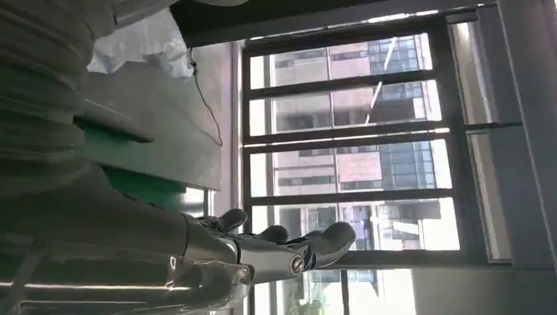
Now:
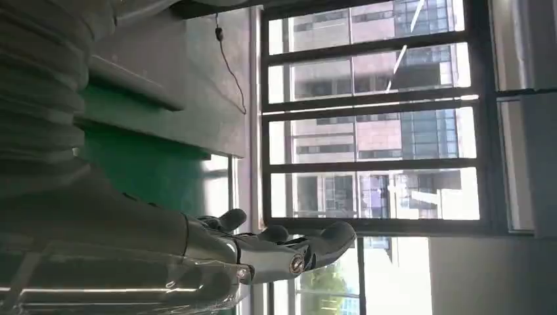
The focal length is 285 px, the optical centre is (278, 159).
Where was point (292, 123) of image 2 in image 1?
[274, 155]
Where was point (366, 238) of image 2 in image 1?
[351, 271]
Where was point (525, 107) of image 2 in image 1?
[493, 139]
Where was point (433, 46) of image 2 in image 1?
[406, 83]
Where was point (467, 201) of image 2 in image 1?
[447, 231]
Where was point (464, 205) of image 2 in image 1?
[445, 235]
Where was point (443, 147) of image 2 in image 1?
[421, 178]
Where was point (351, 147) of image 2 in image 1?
[332, 179]
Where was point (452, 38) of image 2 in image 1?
[423, 76]
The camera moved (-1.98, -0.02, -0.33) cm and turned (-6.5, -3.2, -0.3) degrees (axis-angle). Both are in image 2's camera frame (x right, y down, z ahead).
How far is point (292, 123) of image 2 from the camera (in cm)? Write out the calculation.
Same point in image 1: (274, 155)
Lens distortion: small
With the camera's turn undone = (274, 155) rotated by (6.5, 3.2, 0.3) degrees = (290, 122)
Parallax in x = 290 − 292 = -2 px, too small to triangulate
Depth ≈ 287.0 cm
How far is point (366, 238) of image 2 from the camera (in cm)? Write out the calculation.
Same point in image 1: (351, 271)
Lens distortion: small
With the camera's turn undone = (351, 271) rotated by (6.5, 3.2, 0.3) degrees = (365, 237)
Parallax in x = 365 − 366 = -1 px, too small to triangulate
Depth ≈ 249.2 cm
